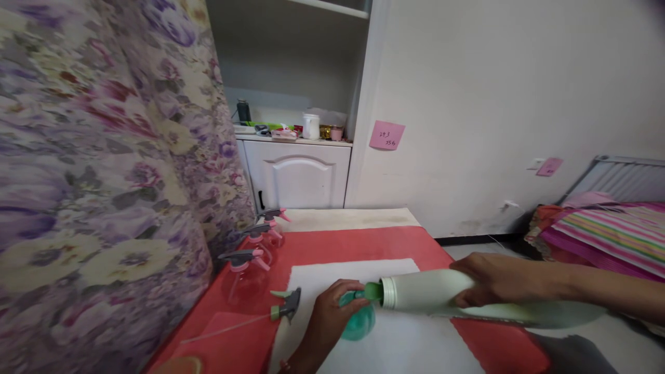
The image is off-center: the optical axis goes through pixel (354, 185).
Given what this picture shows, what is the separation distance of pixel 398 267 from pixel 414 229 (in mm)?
295

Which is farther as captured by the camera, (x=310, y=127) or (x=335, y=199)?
(x=335, y=199)

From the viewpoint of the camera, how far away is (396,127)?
716mm

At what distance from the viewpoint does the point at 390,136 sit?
73.0 centimetres

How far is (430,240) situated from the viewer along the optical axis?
69.8 cm

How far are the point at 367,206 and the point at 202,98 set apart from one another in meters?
0.79

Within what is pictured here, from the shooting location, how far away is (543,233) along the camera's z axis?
1089 millimetres

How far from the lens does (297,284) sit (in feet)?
1.42

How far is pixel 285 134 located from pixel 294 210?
1.508ft

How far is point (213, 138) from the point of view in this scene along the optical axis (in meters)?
0.48

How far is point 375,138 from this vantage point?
71.7cm

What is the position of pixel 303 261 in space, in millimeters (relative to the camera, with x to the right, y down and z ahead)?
(-158, 312, 522)

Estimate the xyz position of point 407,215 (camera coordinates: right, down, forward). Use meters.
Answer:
(0.278, 0.210, 0.879)

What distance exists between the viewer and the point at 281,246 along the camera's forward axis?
576mm

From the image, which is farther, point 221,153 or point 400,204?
point 400,204

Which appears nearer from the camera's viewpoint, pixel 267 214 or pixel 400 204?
pixel 267 214

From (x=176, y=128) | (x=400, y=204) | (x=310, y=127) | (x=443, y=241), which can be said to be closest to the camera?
(x=176, y=128)

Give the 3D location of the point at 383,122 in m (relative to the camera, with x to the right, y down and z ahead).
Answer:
(0.119, -0.341, 0.689)

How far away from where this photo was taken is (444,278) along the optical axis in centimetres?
25.0

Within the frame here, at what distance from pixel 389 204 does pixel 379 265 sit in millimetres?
474

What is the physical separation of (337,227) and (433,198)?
0.66 meters

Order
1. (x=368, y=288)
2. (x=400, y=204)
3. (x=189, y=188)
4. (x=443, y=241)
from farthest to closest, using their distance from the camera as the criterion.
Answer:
(x=443, y=241), (x=400, y=204), (x=189, y=188), (x=368, y=288)

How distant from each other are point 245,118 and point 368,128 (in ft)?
1.91
